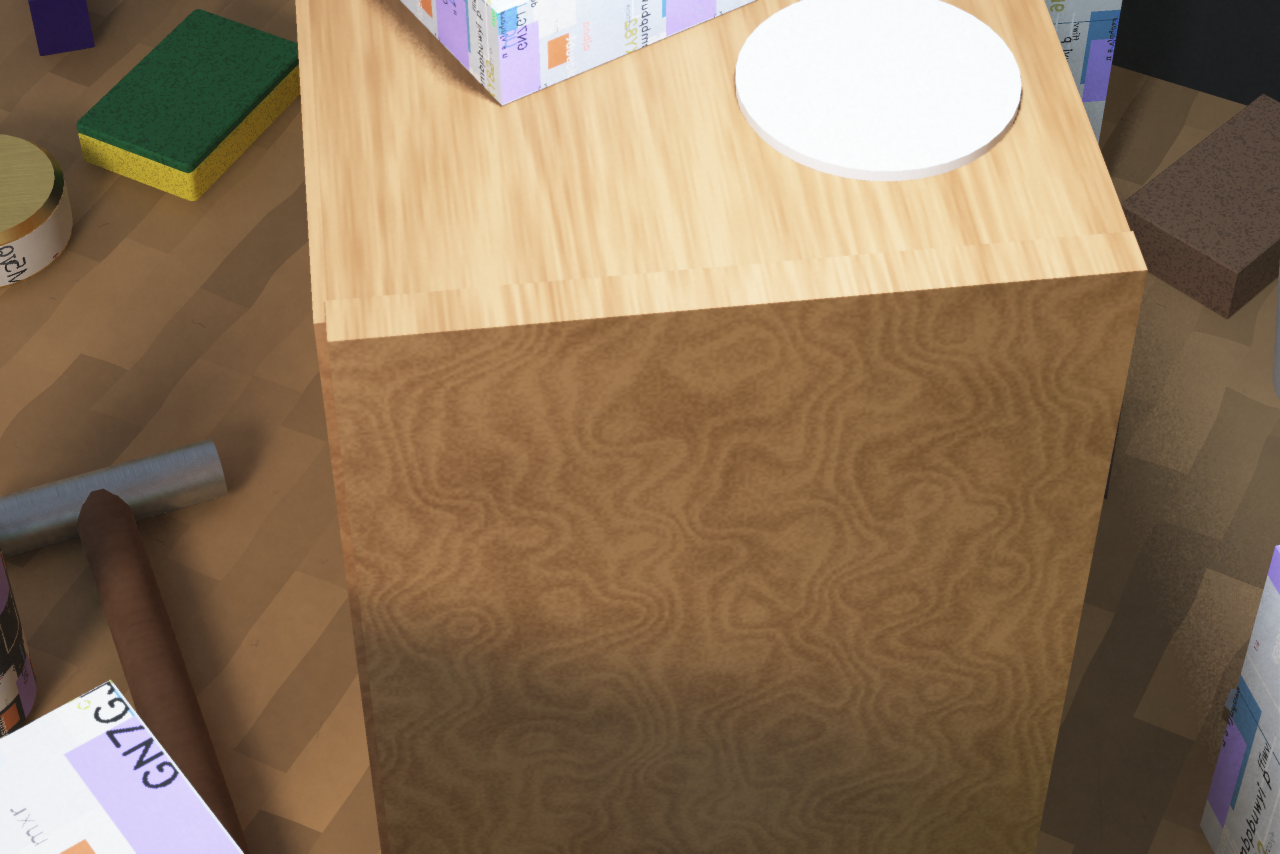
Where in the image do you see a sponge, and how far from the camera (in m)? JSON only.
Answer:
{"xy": [192, 105], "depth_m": 1.328}

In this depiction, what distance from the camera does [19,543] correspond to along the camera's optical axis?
114.2 cm

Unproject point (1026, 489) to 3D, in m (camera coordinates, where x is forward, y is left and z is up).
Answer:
(0.794, -0.117, -0.019)

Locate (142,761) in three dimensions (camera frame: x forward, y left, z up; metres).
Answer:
(0.700, 0.133, -0.089)

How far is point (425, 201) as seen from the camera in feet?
2.467

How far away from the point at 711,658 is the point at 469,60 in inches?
8.03

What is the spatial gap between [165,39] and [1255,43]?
1.945 feet

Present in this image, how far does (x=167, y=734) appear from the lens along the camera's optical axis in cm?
105.8

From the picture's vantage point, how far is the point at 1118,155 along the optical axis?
4.397ft

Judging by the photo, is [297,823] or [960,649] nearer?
[960,649]

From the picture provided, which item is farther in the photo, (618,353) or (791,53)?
(791,53)

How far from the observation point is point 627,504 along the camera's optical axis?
776mm

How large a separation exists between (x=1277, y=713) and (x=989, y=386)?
26.7 cm

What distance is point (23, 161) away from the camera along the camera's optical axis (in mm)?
1284

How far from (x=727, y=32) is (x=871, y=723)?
235mm

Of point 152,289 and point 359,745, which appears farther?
point 152,289

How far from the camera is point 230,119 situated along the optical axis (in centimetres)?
132.0

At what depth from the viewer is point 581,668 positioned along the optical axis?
83.0 cm
